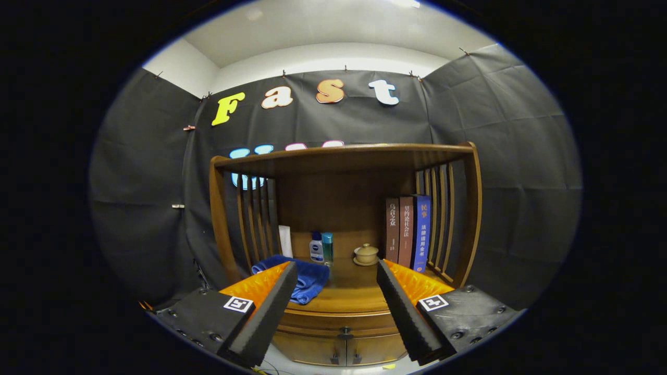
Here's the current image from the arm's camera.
Question: Let me know the depth of the surface at column 321, row 164.
a. 19 centimetres
b. 89 centimetres
c. 41 centimetres
d. 191 centimetres
Answer: c. 41 centimetres

Question: What is the Euclidean distance between the surface at column 348, row 78 and the surface at column 321, row 164?
a. 111 centimetres
b. 62 centimetres
Answer: a. 111 centimetres

Question: Is it more than 78 centimetres from the camera to the surface at column 348, row 78?
a. No
b. Yes
Answer: b. Yes

Question: Which lies at the greater depth: the surface at column 281, row 125 or the surface at column 344, row 172?
a. the surface at column 281, row 125
b. the surface at column 344, row 172
Answer: a. the surface at column 281, row 125

Question: what is distance of the surface at column 267, row 226 to the camera
a. 34 centimetres
b. 55 centimetres
Answer: b. 55 centimetres

Question: Compute the depth of the surface at column 474, row 189 in camera coordinates.
a. 27 centimetres
b. 43 centimetres
c. 66 centimetres
d. 102 centimetres
Answer: a. 27 centimetres

